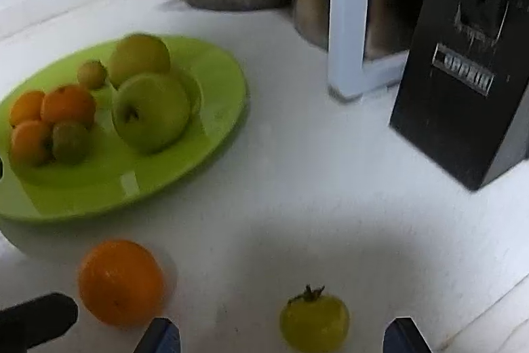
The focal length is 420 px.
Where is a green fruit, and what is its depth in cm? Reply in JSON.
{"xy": [152, 108], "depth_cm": 23.9}
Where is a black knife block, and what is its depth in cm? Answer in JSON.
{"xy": [487, 93], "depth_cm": 20.5}
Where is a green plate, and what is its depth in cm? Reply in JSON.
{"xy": [114, 176], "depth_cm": 25.0}
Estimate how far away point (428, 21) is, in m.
0.22
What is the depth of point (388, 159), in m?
0.27
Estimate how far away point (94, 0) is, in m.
0.49
